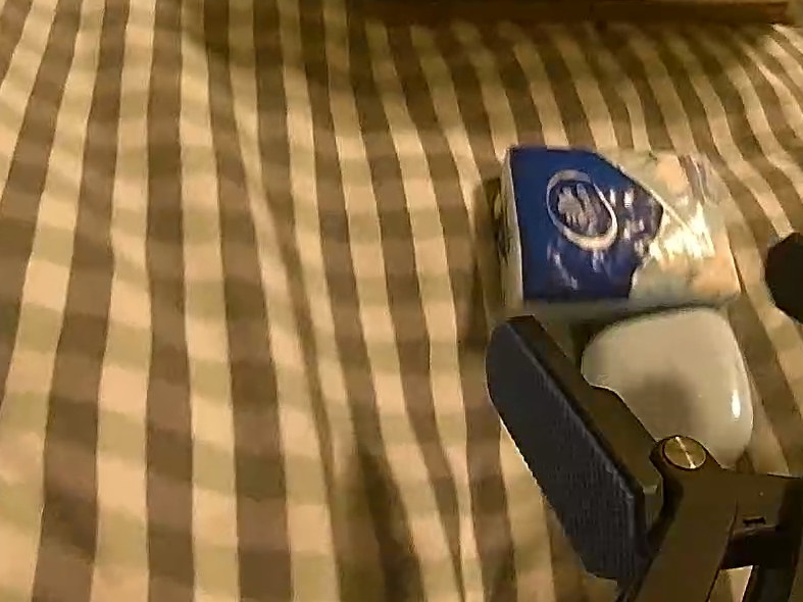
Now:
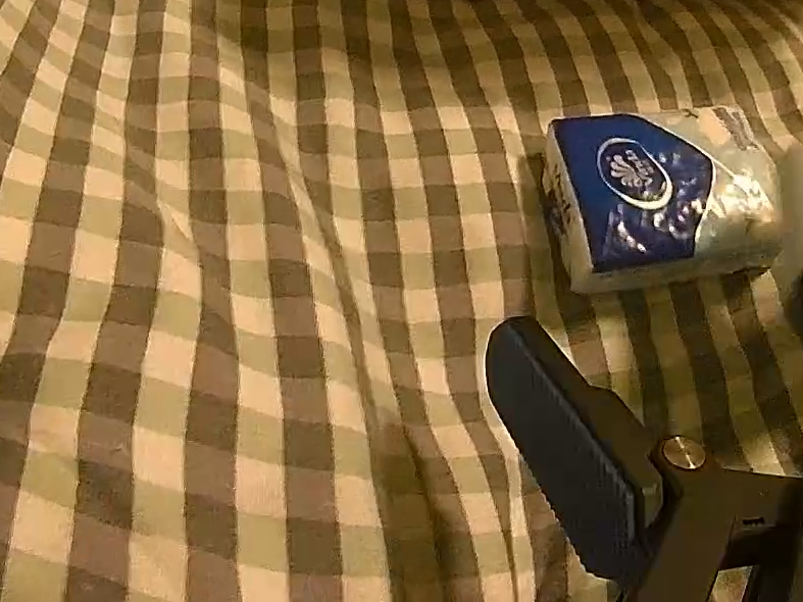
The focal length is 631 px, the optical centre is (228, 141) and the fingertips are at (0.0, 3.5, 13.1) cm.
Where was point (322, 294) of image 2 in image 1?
[277, 316]
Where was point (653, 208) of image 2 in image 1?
[594, 247]
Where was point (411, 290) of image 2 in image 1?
[367, 310]
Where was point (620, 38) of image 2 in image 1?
[576, 64]
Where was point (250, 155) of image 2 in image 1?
[209, 172]
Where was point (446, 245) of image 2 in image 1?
[399, 269]
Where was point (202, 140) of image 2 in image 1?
[161, 157]
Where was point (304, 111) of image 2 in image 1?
[266, 126]
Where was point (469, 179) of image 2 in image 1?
[423, 203]
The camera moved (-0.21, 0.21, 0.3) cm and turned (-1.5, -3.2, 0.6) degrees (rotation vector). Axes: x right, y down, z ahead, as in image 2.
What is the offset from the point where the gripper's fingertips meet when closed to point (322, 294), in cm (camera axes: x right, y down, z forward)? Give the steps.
Match in image 1: (277, 316)
Lens distortion: too large to triangulate
Depth ≈ 14.5 cm
Right of the camera = (x - centre x) · depth / focal length = (322 - 228) · 14.5 / 631 = 2.2 cm
Down from the camera = (y - centre y) · depth / focal length = (294 - 141) · 14.5 / 631 = 3.5 cm
From the fingertips = (right, down, depth) - fingertips = (2.2, 3.5, 14.5) - (0.0, 3.5, 13.1) = (2.2, 0.0, 1.4) cm
Between the fingers? maybe
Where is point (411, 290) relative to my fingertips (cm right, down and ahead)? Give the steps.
Match in image 1: (367, 310)
Lens distortion: small
Corrected for the turn = (367, 310) rotated by (1.5, 3.2, -0.6) degrees = (405, 293)
Disparity in x = 405 - 411 = -6 px, too small to triangulate
Depth ≈ 16.1 cm
Right of the camera ≈ 4.9 cm
Down from the camera ≈ 4.0 cm
From the fingertips = (right, down, depth) - fingertips = (4.9, 4.0, 16.1) - (0.0, 3.5, 13.1) = (4.9, 0.5, 3.0) cm
Between the fingers? no
